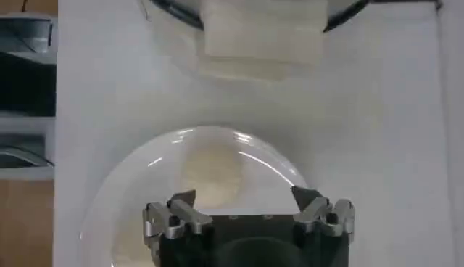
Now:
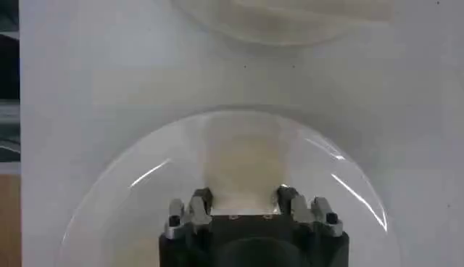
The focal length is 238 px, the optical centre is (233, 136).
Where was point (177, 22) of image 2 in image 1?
[169, 63]
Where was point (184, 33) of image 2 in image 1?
[173, 71]
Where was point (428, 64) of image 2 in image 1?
[350, 94]
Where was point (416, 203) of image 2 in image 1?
[342, 195]
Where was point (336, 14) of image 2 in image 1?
[283, 58]
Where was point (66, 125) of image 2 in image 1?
[87, 135]
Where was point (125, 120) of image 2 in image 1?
[130, 132]
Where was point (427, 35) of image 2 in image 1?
[349, 73]
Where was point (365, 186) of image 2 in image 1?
[299, 181]
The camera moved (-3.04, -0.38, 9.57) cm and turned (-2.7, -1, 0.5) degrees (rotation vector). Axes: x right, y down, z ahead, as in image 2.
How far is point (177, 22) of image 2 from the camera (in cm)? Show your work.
Same point in image 1: (169, 63)
Lens distortion: small
With the camera's turn undone = (169, 63) rotated by (2.7, 1, -0.5) degrees = (172, 51)
Shift in y = 51 − 22 = 29 px
Pixels from centre = 51 − 136 = -85 px
Depth = (focal length × move down − pixels from centre × move ahead) / shift = (238 × (-0.38) − (-85) × 9.57) / 29 = (-90.44 − (-813.45)) / 29 = 723.01 / 29 = 24.9 cm
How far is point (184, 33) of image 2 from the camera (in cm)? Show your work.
Same point in image 1: (173, 71)
Lens distortion: small
With the camera's turn undone = (173, 71) rotated by (2.7, 1, -0.5) degrees = (176, 60)
Shift in y = 60 − 33 = 27 px
Pixels from centre = 60 − 136 = -76 px
Depth = (focal length × move down − pixels from centre × move ahead) / shift = (238 × (-0.38) − (-76) × 9.57) / 27 = (-90.44 − (-727.32)) / 27 = 636.88 / 27 = 23.6 cm
